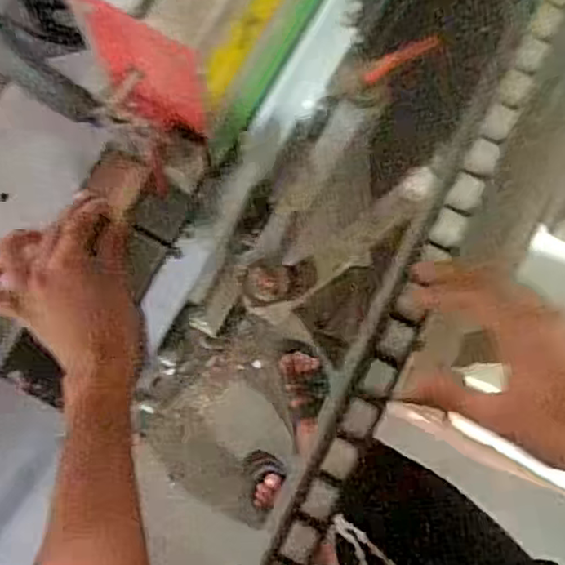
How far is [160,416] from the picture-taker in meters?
1.431

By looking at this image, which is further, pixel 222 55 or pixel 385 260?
pixel 385 260

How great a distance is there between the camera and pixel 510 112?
68.6 centimetres

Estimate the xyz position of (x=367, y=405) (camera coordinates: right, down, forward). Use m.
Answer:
(0.080, 0.117, 0.616)

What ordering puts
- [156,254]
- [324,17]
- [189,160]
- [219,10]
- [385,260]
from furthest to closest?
[385,260], [324,17], [156,254], [189,160], [219,10]

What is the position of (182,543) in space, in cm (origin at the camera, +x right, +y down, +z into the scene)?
(-22.1, 57.7, 141.3)

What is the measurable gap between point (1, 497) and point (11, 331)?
1.174ft

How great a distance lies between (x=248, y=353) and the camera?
4.943ft

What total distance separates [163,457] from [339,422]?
91.1 cm

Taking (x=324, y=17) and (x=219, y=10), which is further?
(x=324, y=17)

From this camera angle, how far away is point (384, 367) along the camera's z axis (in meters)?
0.619

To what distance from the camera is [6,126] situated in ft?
2.207

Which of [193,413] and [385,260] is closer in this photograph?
[385,260]

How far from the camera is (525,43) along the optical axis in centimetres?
69.2

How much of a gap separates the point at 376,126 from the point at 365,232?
0.138 m

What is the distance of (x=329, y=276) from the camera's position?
2.803 feet

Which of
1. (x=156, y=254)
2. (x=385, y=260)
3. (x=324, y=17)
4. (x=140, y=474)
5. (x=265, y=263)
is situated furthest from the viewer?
(x=140, y=474)

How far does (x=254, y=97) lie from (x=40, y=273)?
0.248 m

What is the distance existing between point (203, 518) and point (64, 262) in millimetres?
1077

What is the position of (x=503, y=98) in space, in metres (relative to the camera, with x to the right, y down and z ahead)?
(0.230, -0.192, 0.687)

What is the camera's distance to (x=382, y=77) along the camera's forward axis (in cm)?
84.3

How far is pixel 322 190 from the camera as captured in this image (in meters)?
0.843

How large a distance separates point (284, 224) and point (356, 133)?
0.158 metres
